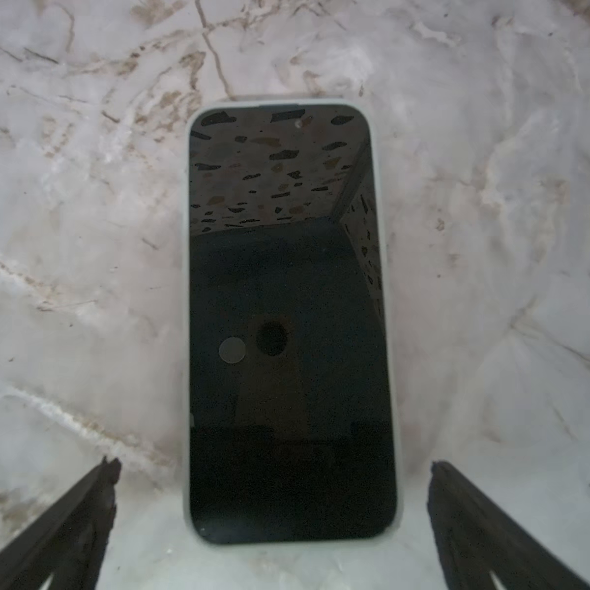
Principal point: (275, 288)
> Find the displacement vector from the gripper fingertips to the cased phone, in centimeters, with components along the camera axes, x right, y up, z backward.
(0.7, 3.8, -2.6)
